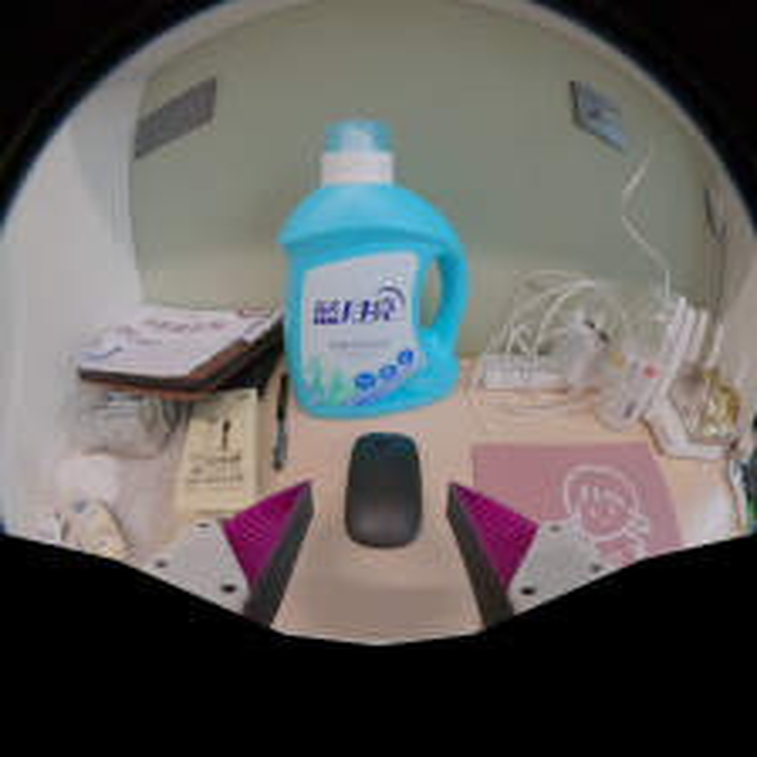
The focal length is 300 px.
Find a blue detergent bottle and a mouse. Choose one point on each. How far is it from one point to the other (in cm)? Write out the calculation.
Blue detergent bottle: at (359, 248), depth ≈ 20.6 cm
Mouse: at (383, 508), depth ≈ 19.4 cm
Gap in the image plane ≈ 18.9 cm
Depth gap = 20.6 - 19.4 = 1.2 cm
Total distance = sqrt(gap in the image plane^2 + depth gap^2) = sqrt(18.9^2 + 1.2^2) = 18.9 cm
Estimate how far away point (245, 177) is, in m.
0.279
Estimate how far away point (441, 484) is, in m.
0.238
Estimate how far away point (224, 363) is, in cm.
23.8
